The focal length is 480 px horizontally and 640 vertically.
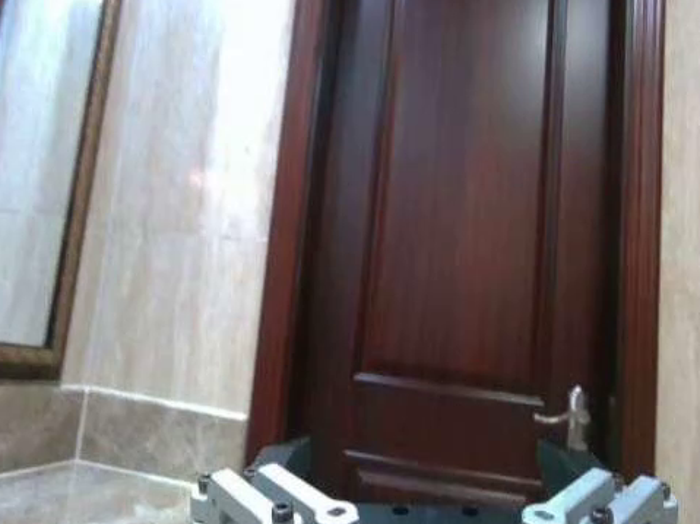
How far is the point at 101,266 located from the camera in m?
1.148

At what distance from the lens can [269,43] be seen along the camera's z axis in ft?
3.892

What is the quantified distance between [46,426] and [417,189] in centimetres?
86.4

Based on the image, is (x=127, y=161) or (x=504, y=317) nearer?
(x=504, y=317)

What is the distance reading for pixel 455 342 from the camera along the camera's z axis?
3.541 ft

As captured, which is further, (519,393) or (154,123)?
(154,123)

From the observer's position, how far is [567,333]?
104.2 centimetres

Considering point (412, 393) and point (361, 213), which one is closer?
point (412, 393)

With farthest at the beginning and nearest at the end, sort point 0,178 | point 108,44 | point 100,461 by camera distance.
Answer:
point 108,44
point 100,461
point 0,178

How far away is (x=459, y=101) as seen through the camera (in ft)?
3.875

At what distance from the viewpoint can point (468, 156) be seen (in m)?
1.154

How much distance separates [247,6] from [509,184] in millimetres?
713

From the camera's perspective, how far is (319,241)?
1.167 m

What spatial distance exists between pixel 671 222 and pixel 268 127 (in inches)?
36.06

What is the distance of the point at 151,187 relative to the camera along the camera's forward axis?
1165 mm

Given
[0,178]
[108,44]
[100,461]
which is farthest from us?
[108,44]

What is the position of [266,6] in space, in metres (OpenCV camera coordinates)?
(-0.198, -0.463, 1.204)

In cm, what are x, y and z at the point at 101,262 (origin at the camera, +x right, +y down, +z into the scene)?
(-56.2, 0.2, 114.9)

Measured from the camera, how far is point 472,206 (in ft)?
3.710

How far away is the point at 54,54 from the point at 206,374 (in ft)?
1.902

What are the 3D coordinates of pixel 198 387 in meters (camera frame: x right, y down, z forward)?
(-0.330, 0.208, 1.074)

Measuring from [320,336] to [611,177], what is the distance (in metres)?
0.738

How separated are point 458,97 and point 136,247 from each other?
0.809 meters
